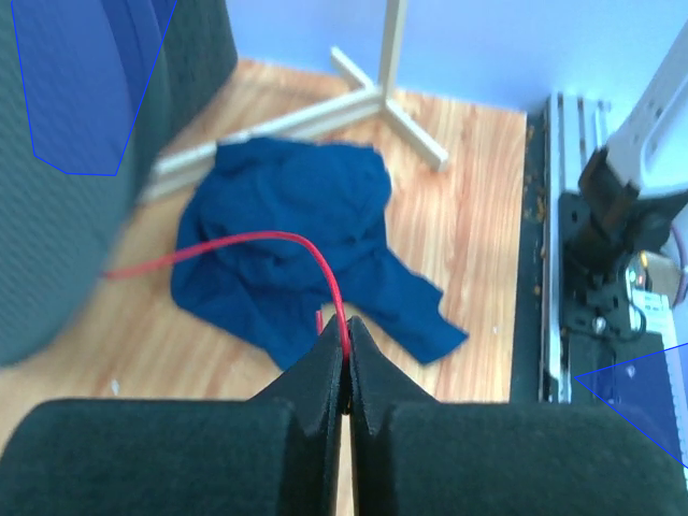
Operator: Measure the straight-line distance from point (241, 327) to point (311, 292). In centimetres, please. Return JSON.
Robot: {"value_cm": 7.5}
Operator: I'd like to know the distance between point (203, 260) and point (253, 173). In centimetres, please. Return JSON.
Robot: {"value_cm": 10.3}
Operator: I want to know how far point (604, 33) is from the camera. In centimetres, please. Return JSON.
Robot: {"value_cm": 62.1}
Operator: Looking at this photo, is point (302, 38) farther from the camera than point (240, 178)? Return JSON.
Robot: {"value": true}
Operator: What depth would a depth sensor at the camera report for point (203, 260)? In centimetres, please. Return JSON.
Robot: {"value_cm": 48.1}
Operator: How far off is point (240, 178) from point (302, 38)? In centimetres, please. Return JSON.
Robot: {"value_cm": 35.3}
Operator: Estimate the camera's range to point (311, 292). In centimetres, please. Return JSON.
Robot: {"value_cm": 45.9}
